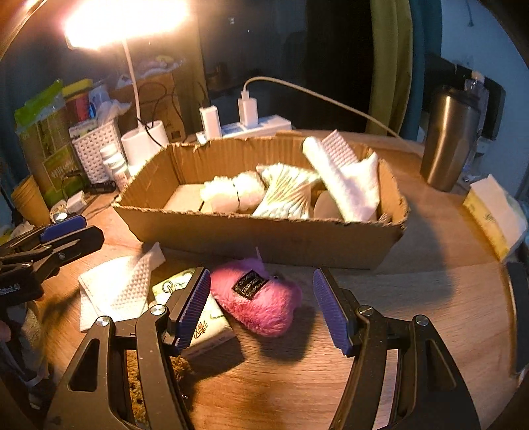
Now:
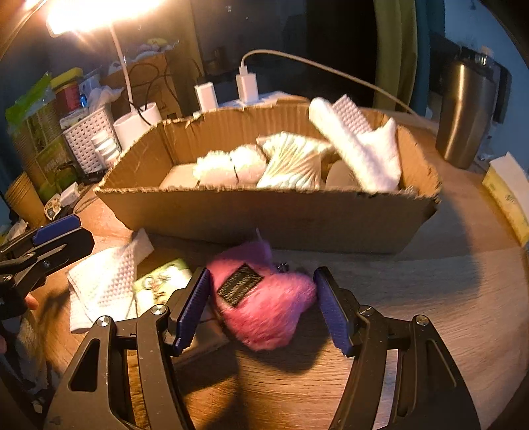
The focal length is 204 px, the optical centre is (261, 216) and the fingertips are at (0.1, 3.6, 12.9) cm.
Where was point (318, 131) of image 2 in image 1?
[309, 163]
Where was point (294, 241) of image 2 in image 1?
[286, 257]
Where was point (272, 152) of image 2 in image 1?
[270, 181]
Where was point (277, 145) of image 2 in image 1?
[274, 174]
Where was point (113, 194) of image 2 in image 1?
[132, 211]
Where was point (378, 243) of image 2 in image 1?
[356, 261]
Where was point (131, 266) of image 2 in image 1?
[145, 274]
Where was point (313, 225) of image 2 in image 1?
[301, 246]
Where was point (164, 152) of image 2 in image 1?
[171, 172]
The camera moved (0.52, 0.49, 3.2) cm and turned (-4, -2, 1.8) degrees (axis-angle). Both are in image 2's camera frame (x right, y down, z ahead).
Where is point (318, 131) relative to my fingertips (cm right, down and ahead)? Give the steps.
Match in image 1: (309, 163)
Lens distortion: too large to triangulate
Depth by eye ≈ 18.8 cm
Right of the camera ≈ 5.7 cm
Down from the camera ≈ -8.6 cm
From the fingertips = (right, down, depth) - fingertips = (5.7, -8.6, 18.8) - (0.1, 3.6, 12.9) = (5.6, -12.2, 5.9) cm
Between the fingers? no
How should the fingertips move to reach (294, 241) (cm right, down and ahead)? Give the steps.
Match in image 1: (286, 257)
Lens distortion: small
Corrected for the turn = (286, 257) rotated by (4, 2, -1.8) degrees = (294, 242)
Disparity in y = 242 - 241 = 1 px, too small to triangulate
Depth by eye ≈ 13.7 cm
Right of the camera = (x - centre x) × depth / focal length = (294 - 261) × 13.7 / 204 = 2.2 cm
Down from the camera = (y - centre y) × depth / focal length = (241 - 216) × 13.7 / 204 = 1.7 cm
From the fingertips = (right, down, depth) - fingertips = (2.2, 1.7, 13.7) - (0.1, 3.6, 12.9) = (2.1, -1.9, 0.8) cm
Between the fingers? maybe
